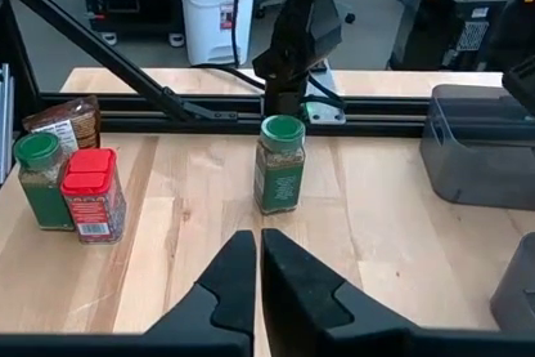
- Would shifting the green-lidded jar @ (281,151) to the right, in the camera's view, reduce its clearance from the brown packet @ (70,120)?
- No.
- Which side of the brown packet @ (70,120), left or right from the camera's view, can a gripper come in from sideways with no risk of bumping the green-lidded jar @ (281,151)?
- Left.
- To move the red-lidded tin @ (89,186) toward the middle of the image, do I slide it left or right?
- Right.
